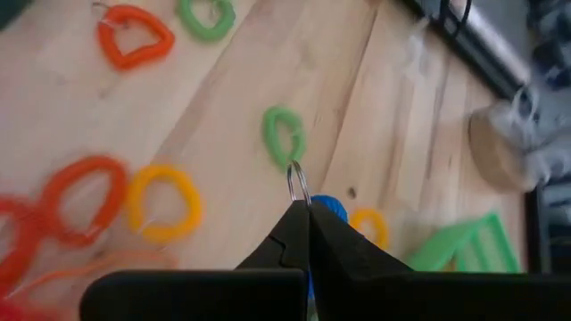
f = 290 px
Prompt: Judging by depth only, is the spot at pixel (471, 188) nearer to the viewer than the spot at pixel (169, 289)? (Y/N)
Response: N.

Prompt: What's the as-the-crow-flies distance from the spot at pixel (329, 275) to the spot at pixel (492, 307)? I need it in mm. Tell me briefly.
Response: Looks like 41 millimeters.

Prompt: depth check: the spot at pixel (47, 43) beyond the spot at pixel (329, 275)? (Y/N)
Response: Y.

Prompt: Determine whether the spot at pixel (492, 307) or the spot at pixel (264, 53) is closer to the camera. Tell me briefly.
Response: The spot at pixel (492, 307) is nearer.

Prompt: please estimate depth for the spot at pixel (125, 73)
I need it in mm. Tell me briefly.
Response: The spot at pixel (125, 73) sits about 206 millimeters away.

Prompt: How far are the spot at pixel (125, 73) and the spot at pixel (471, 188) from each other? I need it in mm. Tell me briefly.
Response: roughly 442 millimeters

